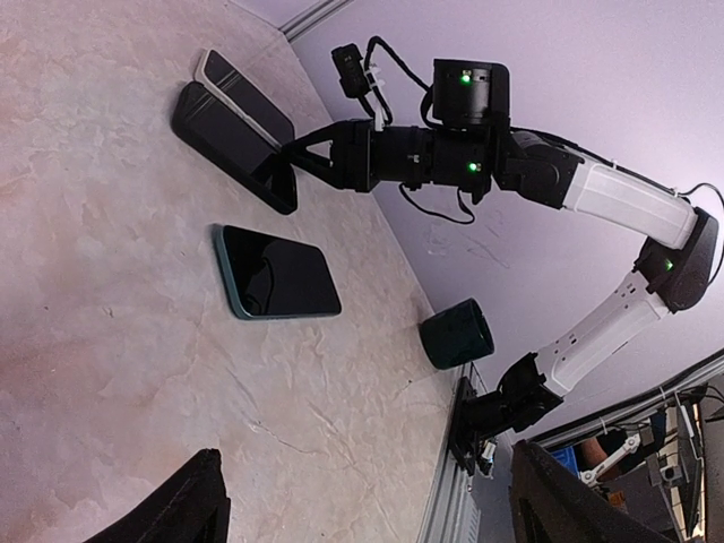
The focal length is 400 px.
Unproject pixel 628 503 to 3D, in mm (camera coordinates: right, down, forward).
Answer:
(2470, 2157, 2706)

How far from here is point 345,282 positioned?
1.426ft

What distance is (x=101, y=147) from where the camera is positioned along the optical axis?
0.206 meters

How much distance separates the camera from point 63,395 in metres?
0.134

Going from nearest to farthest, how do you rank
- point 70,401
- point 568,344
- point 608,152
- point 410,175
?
point 70,401 < point 410,175 < point 568,344 < point 608,152

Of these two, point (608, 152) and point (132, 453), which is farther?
point (608, 152)

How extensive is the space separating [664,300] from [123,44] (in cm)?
61.8

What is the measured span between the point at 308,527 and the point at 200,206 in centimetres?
23.6

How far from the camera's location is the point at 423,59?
670 millimetres

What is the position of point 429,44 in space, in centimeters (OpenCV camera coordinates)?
(12.4, -42.7, 66.0)

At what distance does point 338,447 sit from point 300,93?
52.3 cm

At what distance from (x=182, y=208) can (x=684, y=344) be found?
88.7 centimetres

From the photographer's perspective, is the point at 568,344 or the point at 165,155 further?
the point at 568,344

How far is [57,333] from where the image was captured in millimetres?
143

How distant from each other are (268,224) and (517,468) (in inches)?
11.87

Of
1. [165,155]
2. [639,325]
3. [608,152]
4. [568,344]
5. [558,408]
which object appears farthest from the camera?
[558,408]

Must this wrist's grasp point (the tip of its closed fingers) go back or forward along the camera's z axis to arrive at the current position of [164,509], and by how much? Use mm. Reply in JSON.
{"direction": "back", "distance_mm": 31}

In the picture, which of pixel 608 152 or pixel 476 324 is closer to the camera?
pixel 476 324

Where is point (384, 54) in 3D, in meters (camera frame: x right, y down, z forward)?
(0.040, -0.417, 0.690)

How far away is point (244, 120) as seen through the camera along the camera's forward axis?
36.2cm

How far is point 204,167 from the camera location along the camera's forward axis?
29.6 cm

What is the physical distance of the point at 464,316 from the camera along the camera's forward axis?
0.546m

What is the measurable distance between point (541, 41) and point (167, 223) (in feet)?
2.270

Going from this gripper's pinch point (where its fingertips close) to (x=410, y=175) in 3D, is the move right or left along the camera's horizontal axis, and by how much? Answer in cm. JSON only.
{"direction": "right", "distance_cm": 4.4}

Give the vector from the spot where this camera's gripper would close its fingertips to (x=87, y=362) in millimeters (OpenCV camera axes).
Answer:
(-130, -9, 58)

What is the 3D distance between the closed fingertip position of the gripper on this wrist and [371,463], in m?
0.252

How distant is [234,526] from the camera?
0.584 ft
